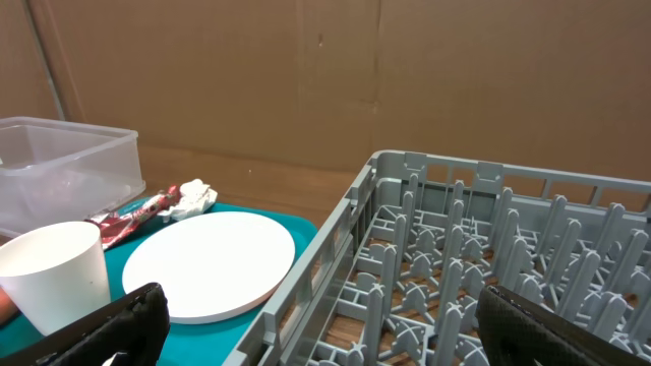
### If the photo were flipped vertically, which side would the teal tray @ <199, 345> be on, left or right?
left

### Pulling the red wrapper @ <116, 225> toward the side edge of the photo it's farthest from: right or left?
right

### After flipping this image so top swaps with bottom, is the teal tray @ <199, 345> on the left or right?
left

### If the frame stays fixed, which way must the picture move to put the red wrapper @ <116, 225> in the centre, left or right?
right

